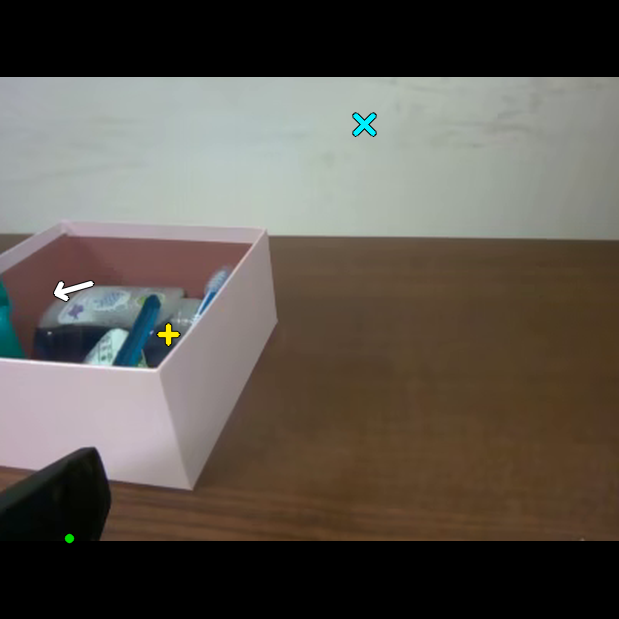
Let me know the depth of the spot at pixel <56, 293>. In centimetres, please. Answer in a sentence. From where the picture was taken, the spot at pixel <56, 293> is about 45.0 cm away.
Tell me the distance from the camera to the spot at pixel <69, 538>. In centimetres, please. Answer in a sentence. The spot at pixel <69, 538> has a depth from the camera of 8.8 cm.
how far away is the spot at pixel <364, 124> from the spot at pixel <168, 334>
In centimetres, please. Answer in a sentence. The Euclidean distance from the spot at pixel <168, 334> to the spot at pixel <364, 124> measures 32.5 cm.
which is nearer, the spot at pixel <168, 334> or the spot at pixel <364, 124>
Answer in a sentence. Between the spot at pixel <168, 334> and the spot at pixel <364, 124>, the one that comes first in depth is the spot at pixel <168, 334>.
